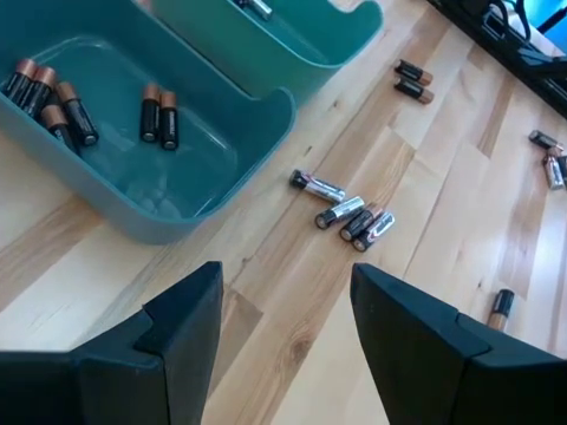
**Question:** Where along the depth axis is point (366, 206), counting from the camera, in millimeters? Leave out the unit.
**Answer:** 367

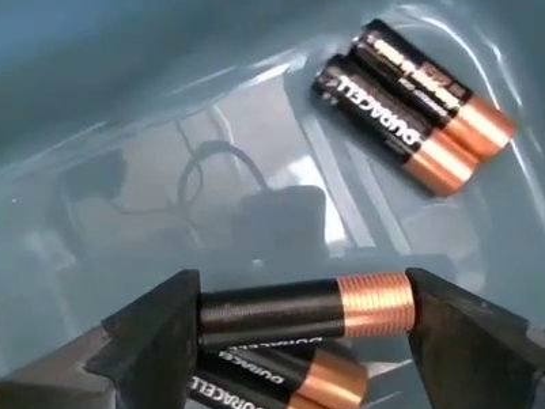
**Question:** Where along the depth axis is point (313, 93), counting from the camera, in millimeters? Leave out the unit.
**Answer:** 128

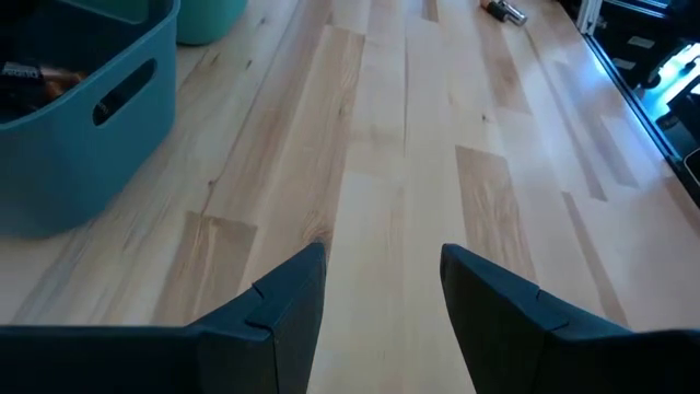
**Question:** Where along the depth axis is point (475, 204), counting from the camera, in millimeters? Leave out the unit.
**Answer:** 255

